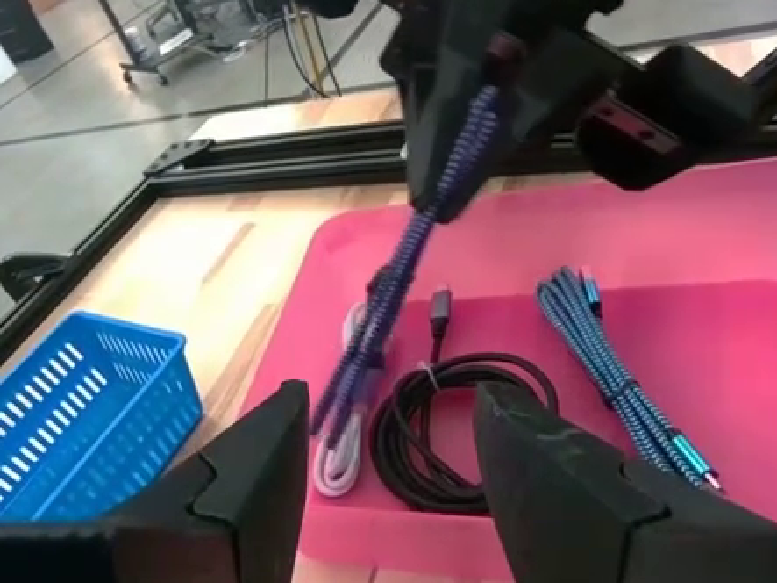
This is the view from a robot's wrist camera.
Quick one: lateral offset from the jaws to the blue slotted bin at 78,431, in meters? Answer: 0.181 m to the left
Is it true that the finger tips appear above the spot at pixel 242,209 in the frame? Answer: no
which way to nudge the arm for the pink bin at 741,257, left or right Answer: right
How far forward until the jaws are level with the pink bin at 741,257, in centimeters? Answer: around 18.2 cm
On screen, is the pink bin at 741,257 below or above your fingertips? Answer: above
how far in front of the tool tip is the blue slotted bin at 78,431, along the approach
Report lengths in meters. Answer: around 0.219 m
